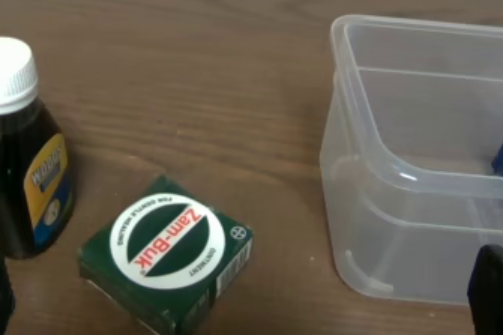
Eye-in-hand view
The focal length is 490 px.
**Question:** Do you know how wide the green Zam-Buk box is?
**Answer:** 63mm

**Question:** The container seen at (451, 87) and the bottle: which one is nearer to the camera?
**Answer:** The bottle

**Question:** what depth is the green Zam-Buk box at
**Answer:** 231mm

